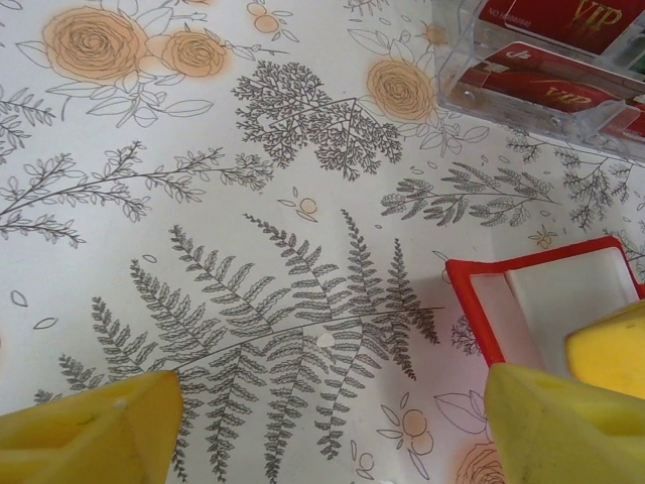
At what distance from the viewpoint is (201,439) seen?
134mm

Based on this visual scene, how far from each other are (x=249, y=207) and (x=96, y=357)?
79 millimetres

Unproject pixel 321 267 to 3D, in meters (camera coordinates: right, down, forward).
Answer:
(-0.002, 0.011, 0.167)

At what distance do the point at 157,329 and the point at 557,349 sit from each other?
175 mm

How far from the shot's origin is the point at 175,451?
0.131 metres

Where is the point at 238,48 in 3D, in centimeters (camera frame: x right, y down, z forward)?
(-4.3, -9.5, 19.1)

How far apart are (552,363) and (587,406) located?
0.414 feet

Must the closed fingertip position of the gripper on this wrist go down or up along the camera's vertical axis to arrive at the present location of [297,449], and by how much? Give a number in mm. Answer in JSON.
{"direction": "down", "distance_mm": 41}

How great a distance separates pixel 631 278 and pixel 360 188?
15.6 centimetres

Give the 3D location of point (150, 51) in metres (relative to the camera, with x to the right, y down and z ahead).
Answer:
(-0.079, -0.086, 0.176)

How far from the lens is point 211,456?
133 mm

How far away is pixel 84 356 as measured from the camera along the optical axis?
132 mm

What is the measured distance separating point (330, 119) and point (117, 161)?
0.319 ft

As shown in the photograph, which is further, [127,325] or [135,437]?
[127,325]

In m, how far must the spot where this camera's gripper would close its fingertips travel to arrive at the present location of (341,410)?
0.064

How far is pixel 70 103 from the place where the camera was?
15.8 centimetres

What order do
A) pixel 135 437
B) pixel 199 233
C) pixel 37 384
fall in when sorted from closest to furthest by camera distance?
pixel 135 437
pixel 37 384
pixel 199 233

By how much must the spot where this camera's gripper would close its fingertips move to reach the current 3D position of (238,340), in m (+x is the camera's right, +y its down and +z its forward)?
(-0.035, 0.002, 0.054)

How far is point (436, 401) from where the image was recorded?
162mm

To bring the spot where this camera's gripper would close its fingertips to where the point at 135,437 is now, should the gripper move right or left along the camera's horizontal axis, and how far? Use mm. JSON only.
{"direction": "left", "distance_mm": 38}

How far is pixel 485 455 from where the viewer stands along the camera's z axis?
160mm

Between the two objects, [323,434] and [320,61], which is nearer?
[323,434]

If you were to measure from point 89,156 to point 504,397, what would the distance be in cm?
16.4

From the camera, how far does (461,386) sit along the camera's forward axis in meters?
0.167

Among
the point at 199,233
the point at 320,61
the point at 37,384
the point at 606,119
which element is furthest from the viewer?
the point at 606,119

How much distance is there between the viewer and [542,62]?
18.6 cm

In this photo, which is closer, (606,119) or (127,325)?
(127,325)
